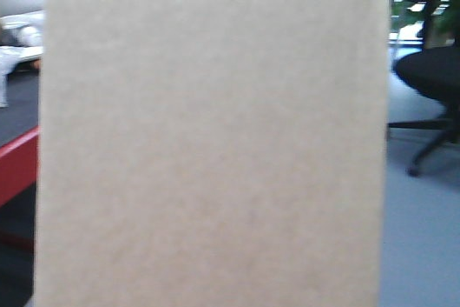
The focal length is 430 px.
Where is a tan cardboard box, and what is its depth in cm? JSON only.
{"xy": [208, 210], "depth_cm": 6.8}
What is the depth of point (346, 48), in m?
0.066
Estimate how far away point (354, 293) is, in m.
0.067
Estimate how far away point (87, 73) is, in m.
0.068
